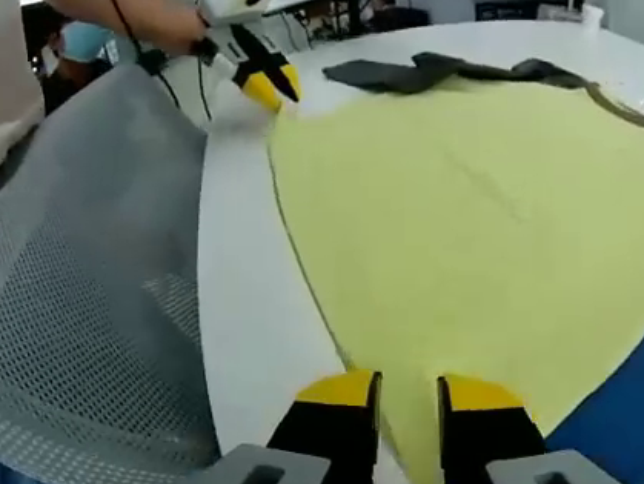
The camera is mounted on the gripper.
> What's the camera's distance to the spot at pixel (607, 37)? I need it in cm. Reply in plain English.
It's roughly 50.5 centimetres from the lens.
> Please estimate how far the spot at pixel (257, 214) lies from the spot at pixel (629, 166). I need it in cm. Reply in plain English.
33.0 centimetres or so.
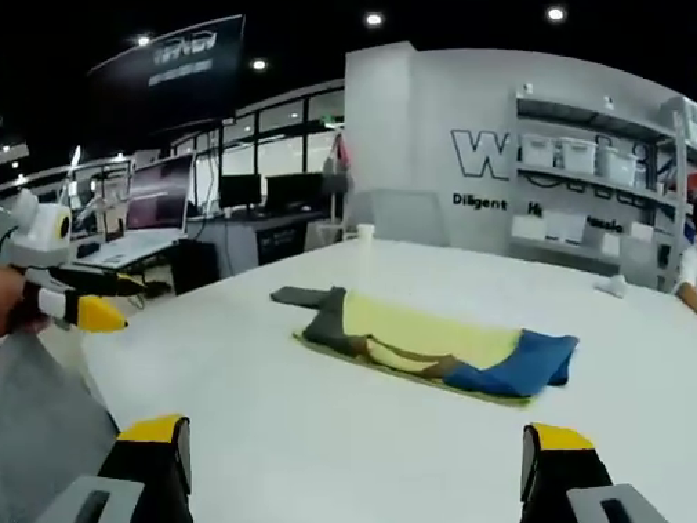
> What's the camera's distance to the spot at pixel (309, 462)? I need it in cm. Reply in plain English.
It's roughly 22.0 centimetres from the lens.
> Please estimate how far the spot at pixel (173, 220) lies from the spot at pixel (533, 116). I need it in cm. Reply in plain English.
270.0 centimetres or so.
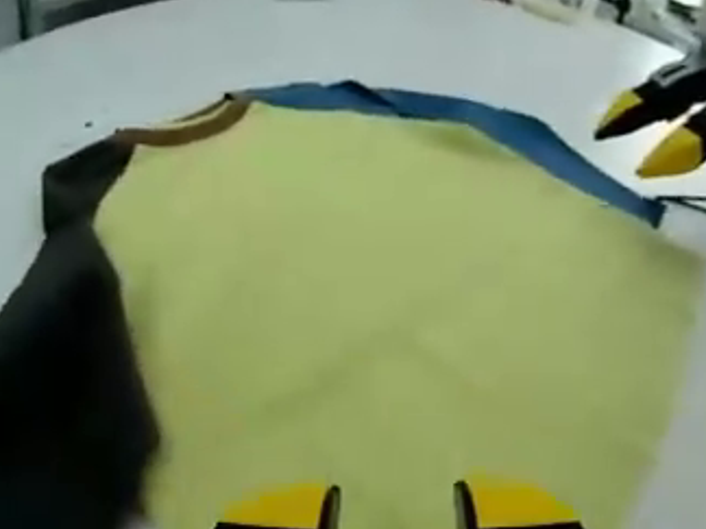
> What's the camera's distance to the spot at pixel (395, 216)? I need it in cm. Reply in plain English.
It's roughly 29.3 centimetres from the lens.
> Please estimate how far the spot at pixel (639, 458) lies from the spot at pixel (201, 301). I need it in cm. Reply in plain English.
22.7 centimetres or so.
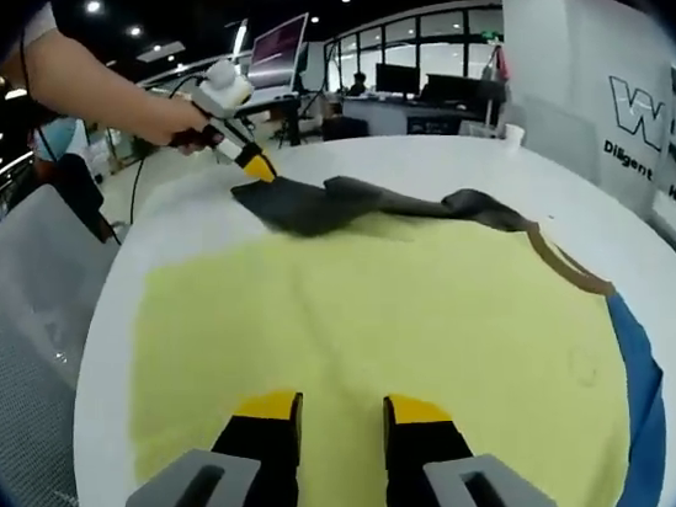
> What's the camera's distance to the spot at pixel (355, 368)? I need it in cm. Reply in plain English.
It's roughly 13.9 centimetres from the lens.
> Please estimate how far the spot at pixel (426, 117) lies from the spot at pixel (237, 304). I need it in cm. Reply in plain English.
224.9 centimetres or so.
